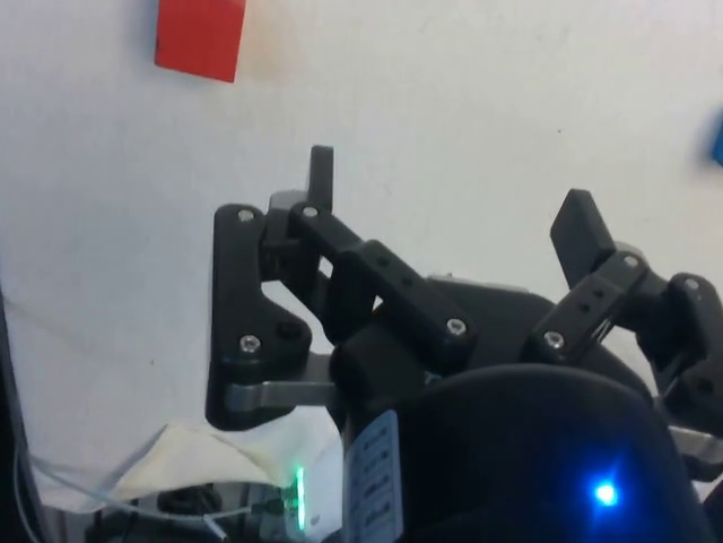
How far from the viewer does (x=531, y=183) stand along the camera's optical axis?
56.1 centimetres

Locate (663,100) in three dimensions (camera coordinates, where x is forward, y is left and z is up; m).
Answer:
(0.526, -0.228, 0.139)

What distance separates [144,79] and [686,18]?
1.252ft

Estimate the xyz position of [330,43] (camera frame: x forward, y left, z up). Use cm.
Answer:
(47.3, 2.3, 16.4)

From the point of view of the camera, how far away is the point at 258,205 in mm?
548

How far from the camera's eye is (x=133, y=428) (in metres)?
0.696

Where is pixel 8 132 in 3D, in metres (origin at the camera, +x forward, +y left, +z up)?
(0.490, 0.251, 0.106)

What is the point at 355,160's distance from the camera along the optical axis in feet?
1.741

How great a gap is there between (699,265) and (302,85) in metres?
0.400

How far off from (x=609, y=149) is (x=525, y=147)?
0.069 m

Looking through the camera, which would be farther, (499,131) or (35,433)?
(35,433)

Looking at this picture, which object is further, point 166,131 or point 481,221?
point 481,221

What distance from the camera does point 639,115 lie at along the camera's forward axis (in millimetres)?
533

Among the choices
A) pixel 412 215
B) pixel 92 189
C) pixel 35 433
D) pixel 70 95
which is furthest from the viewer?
pixel 35 433

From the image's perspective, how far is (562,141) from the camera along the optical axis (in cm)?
54.0

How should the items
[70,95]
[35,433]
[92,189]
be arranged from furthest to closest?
1. [35,433]
2. [92,189]
3. [70,95]

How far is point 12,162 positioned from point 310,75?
0.226 metres

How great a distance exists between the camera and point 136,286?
586 millimetres

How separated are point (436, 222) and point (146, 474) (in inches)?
16.13

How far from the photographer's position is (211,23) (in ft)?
1.339

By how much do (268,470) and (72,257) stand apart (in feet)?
0.977

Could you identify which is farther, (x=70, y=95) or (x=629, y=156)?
(x=629, y=156)

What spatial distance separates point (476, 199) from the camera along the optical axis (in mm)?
565
